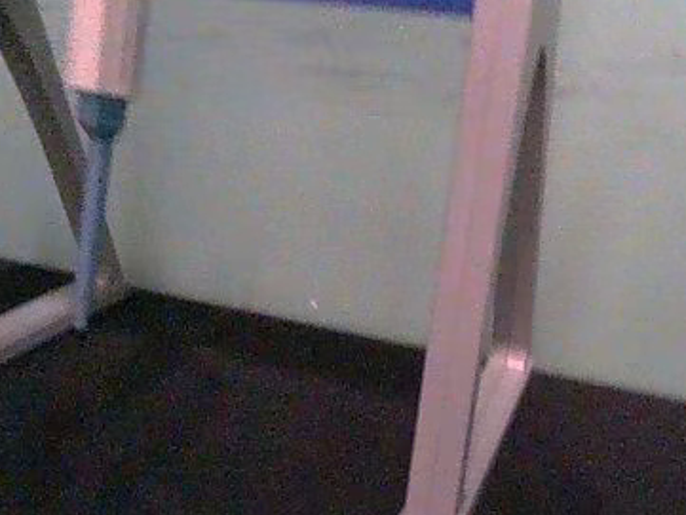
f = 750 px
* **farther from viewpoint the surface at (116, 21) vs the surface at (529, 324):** the surface at (529, 324)
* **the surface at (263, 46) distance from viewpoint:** 457 millimetres
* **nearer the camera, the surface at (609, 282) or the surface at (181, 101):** the surface at (609, 282)
